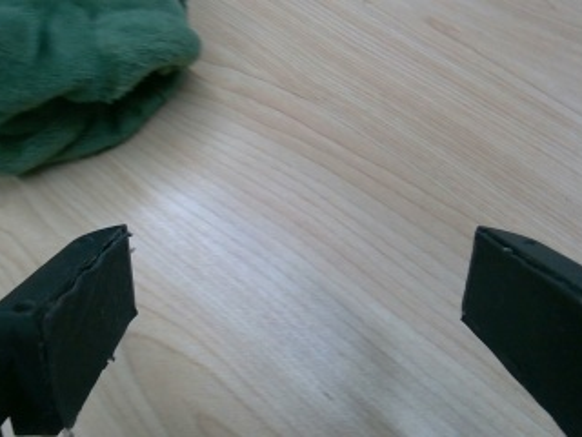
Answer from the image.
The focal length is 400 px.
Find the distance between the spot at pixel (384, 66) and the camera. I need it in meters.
Around 0.208 meters.
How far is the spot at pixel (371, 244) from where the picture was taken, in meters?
Around 0.160 meters.
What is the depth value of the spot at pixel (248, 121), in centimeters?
Around 18.6 centimeters.
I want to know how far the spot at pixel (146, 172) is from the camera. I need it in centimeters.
Around 16.9 centimeters.
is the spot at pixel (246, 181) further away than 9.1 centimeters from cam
Yes.
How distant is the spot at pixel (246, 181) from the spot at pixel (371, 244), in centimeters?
Around 5.9 centimeters.
